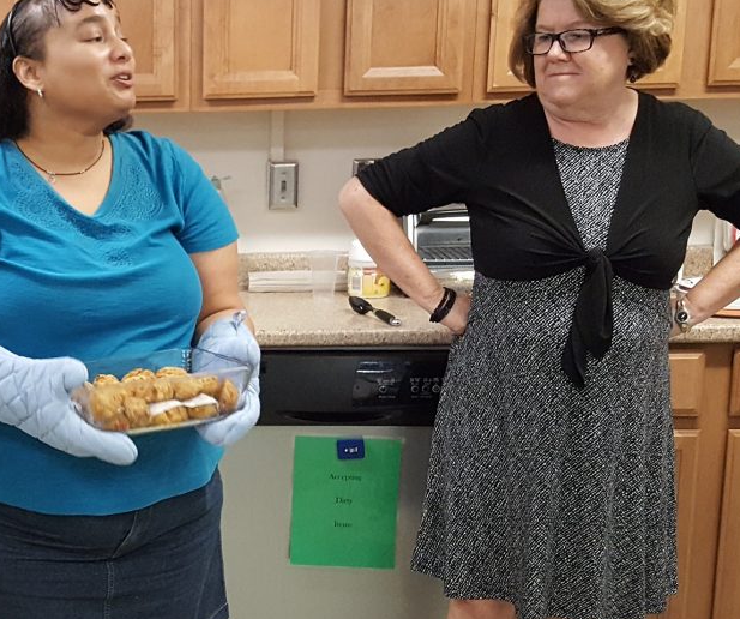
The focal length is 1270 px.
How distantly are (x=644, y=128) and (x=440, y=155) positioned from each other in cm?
34

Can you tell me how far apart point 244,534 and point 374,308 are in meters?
0.53

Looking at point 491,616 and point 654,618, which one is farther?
point 654,618

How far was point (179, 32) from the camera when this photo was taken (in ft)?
8.69

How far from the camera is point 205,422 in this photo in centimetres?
163

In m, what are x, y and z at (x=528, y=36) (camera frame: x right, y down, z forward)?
(0.26, -0.44, 2.08)

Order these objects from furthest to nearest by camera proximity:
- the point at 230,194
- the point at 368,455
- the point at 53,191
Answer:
the point at 230,194 → the point at 368,455 → the point at 53,191

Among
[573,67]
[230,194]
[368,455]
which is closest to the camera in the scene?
[573,67]

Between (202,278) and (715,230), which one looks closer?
(202,278)

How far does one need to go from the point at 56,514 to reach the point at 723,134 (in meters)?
1.24

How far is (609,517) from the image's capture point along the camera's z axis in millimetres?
2113

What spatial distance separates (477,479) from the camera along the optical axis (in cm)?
215

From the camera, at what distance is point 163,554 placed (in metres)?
1.71

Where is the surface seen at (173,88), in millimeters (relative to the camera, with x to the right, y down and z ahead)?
(-409, -460, 2665)

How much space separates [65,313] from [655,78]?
5.03ft

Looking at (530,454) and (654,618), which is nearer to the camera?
(530,454)

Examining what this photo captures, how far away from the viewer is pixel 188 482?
1709 mm

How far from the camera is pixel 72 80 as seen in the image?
1619 millimetres

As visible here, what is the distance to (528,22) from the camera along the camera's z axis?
207 centimetres

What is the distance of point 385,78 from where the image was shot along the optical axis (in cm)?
266

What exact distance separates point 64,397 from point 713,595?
1.63 metres

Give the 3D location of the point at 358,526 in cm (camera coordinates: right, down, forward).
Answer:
(-2, 43, 253)

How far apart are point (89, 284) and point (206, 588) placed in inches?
20.1
